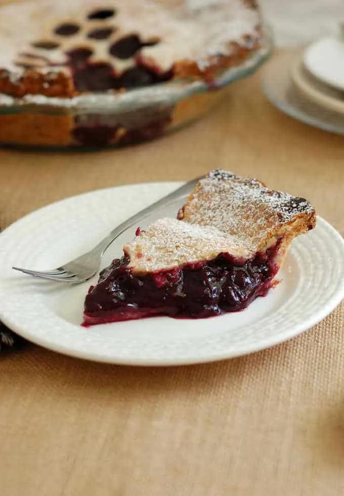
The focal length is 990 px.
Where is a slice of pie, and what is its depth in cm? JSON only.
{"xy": [203, 253], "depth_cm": 48.0}
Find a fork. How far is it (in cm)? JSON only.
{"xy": [95, 255], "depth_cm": 51.6}
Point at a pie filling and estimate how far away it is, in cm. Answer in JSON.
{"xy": [180, 288], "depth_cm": 47.8}
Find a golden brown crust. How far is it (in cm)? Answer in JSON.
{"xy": [248, 211], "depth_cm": 50.9}
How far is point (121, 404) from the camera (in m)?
0.444
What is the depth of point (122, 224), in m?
0.539
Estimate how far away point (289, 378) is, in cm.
45.9
